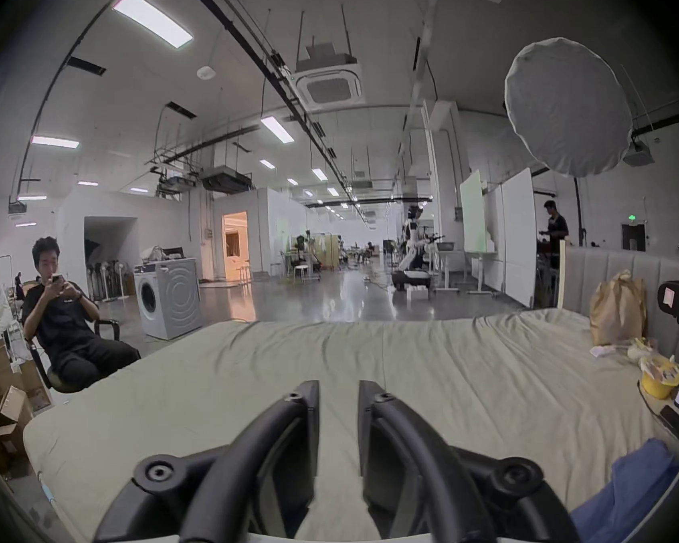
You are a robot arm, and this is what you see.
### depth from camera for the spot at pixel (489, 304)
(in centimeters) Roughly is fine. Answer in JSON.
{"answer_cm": 282}

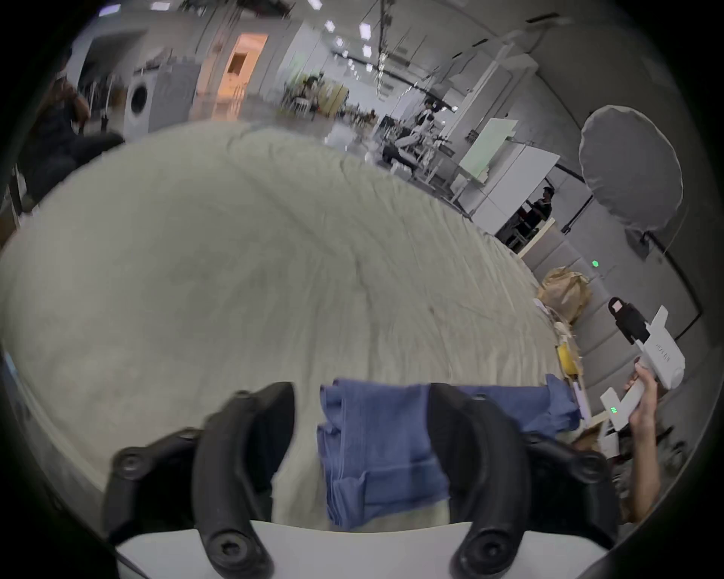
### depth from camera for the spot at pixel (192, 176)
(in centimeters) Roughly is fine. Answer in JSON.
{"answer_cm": 29}

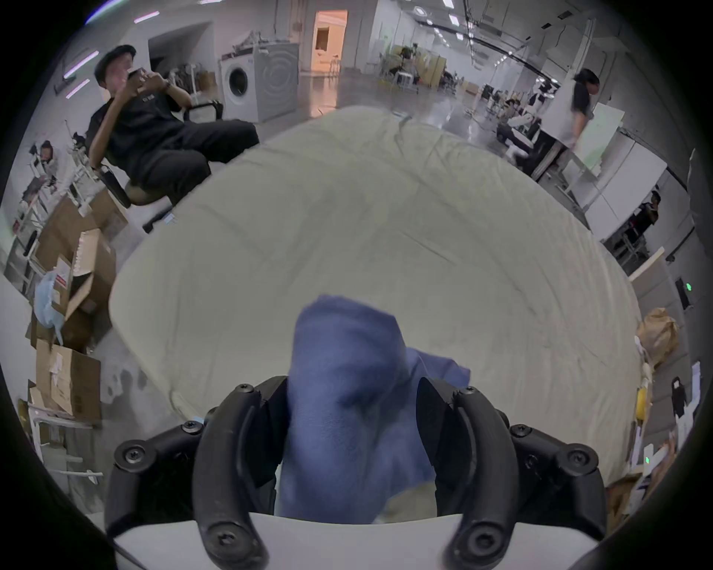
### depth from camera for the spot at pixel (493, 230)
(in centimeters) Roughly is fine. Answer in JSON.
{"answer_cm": 42}

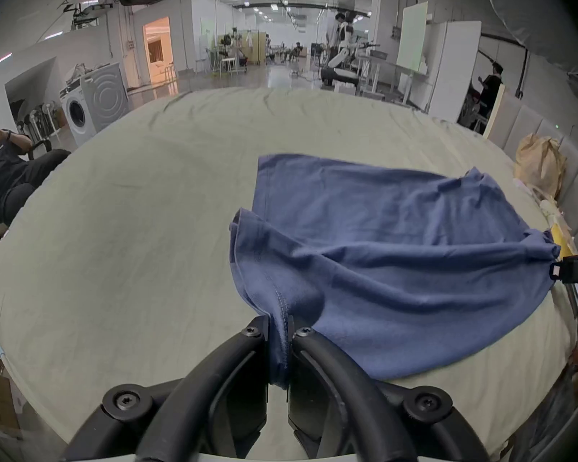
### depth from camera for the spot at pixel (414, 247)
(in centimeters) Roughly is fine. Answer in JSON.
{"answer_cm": 20}

